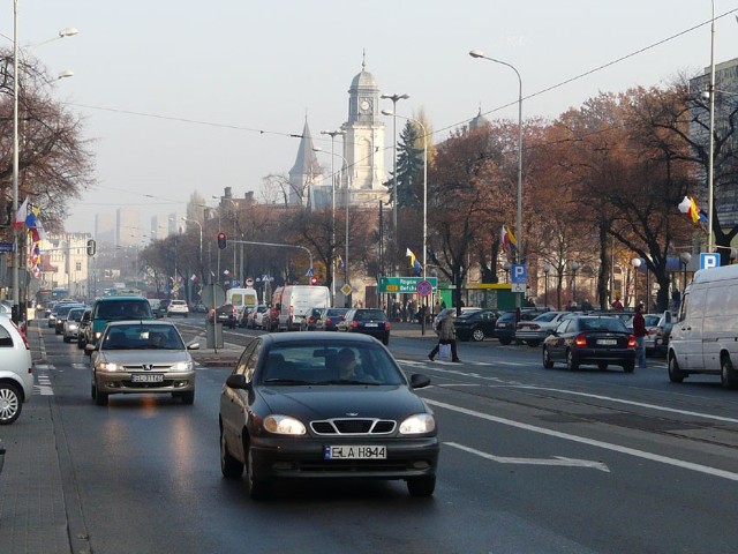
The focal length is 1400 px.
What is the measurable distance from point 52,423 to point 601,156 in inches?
1948

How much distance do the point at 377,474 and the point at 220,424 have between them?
3.02m

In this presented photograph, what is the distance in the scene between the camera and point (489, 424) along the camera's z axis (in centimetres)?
1959

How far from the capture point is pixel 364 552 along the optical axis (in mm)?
9102

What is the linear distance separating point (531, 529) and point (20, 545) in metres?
3.57

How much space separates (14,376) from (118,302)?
912 inches

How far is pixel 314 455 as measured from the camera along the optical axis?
36.2ft

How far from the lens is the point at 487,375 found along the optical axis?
1336 inches

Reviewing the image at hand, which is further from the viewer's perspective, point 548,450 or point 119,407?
point 119,407

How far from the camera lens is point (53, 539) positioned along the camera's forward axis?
9594mm

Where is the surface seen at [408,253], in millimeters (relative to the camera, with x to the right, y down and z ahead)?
(2184, -1298, 76938)

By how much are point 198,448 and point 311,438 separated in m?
5.31

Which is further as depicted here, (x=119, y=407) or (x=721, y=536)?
(x=119, y=407)

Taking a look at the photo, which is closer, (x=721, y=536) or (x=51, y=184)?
(x=721, y=536)

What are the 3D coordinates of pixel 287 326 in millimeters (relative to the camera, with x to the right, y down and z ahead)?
(-4101, 2472, 70688)

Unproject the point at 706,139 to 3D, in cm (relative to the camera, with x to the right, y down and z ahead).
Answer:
(1670, -682, 6938)

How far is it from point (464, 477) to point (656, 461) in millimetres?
2618

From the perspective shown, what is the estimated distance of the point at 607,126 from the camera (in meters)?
78.1

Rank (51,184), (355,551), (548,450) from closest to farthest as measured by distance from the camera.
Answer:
(355,551) → (548,450) → (51,184)

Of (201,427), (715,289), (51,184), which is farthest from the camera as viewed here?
(51,184)

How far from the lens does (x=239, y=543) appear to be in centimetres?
951

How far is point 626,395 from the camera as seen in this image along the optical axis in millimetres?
26781

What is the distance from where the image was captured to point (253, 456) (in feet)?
37.1
